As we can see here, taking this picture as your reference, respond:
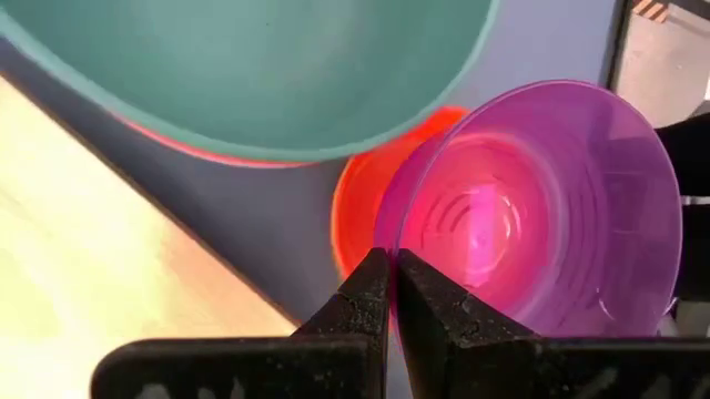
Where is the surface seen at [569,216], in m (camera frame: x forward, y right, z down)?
(0.153, 0.091, 0.006)

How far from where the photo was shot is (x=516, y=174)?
0.149 meters

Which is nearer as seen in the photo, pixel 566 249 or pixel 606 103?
pixel 606 103

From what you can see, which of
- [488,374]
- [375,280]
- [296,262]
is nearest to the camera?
[488,374]

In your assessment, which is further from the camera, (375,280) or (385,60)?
(385,60)

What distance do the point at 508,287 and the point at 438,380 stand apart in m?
0.102

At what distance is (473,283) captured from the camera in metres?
0.150

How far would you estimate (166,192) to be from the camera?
19.6 cm

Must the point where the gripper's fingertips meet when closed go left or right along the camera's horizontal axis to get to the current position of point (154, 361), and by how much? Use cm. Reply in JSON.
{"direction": "left", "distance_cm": 3.0}

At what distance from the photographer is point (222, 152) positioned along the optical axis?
0.097 m

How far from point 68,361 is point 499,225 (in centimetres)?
18.6

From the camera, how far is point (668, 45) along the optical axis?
0.313 m

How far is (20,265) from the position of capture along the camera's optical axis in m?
0.139

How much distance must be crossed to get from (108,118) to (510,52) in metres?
0.262

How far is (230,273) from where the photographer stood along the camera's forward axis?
0.534 feet

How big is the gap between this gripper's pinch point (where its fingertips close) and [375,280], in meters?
0.029

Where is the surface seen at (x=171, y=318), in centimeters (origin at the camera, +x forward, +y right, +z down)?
(15.8, -8.3, 5.1)

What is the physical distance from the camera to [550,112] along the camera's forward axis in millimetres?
129

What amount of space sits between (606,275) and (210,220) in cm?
19.6

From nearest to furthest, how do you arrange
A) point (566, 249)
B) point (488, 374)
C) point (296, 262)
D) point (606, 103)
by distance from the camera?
1. point (488, 374)
2. point (606, 103)
3. point (566, 249)
4. point (296, 262)

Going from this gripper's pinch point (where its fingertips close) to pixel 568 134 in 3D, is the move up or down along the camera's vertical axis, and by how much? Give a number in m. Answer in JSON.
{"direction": "up", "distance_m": 0.045}

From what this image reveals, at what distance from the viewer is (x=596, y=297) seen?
14.8cm

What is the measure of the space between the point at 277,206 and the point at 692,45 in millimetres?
396

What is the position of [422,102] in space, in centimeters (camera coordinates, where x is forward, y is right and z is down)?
(12.3, 2.2, -3.5)

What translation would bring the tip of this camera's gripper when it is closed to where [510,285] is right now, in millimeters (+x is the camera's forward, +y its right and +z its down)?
(46, 56, 17)

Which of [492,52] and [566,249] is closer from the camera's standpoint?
[566,249]
